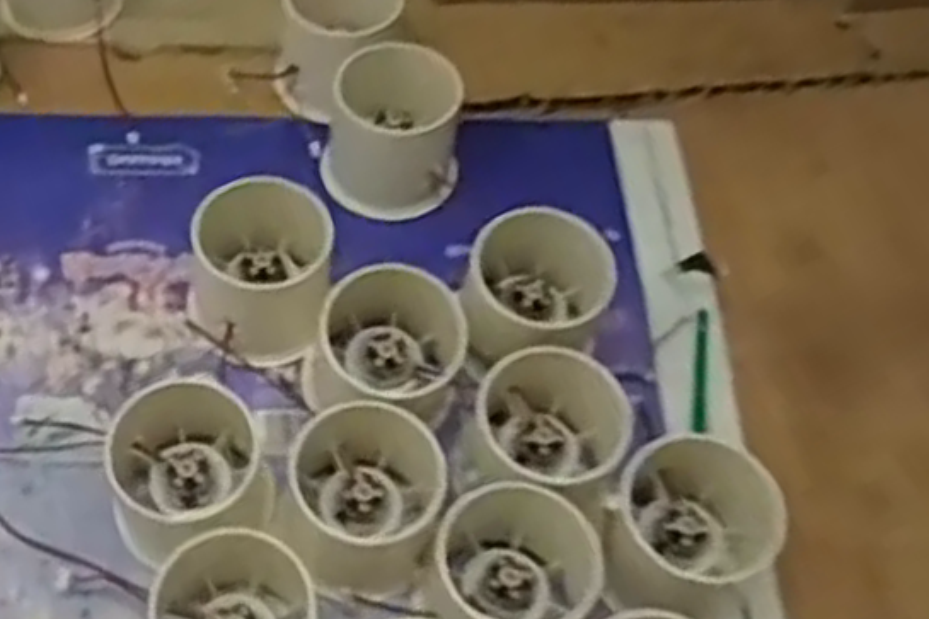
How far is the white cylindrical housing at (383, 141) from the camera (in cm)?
49.3
